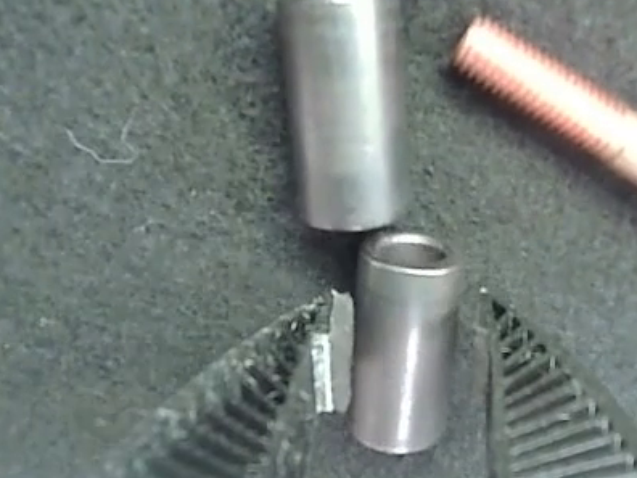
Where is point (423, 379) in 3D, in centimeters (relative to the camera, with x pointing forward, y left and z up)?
(12.0, -1.7, -2.3)

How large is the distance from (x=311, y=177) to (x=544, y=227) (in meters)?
0.045

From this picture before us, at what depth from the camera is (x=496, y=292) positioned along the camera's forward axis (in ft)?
0.441

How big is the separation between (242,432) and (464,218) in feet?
0.182

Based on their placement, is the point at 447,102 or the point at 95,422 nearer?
the point at 447,102

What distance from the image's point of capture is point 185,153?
0.130 meters

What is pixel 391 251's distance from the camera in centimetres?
11.8

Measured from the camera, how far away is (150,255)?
5.42 inches

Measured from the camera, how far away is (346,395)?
0.412 ft

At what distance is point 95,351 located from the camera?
146 mm

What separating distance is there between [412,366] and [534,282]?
3.1 cm

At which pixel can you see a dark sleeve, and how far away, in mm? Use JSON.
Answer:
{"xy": [402, 361], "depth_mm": 118}

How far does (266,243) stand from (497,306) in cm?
4.3

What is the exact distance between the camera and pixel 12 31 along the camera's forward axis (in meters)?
0.125

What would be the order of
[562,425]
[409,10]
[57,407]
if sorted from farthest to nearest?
[57,407]
[409,10]
[562,425]

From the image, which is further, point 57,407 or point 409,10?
point 57,407

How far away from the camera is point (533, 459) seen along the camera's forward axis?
0.092 meters

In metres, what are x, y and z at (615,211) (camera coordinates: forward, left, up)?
(0.127, -0.053, 0.005)
